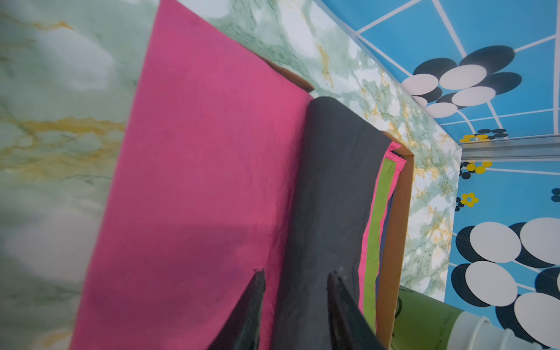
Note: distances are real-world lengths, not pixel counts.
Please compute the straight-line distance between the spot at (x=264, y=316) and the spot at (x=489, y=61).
38.4 cm
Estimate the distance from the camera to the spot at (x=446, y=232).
40.8 cm
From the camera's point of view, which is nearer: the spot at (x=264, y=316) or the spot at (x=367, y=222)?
The spot at (x=264, y=316)
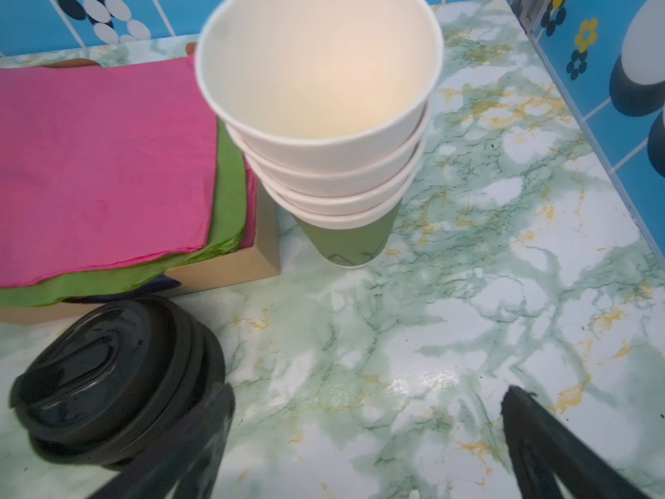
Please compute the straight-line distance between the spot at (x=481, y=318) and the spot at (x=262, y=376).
17.2 cm
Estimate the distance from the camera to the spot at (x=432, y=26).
9.5 cm
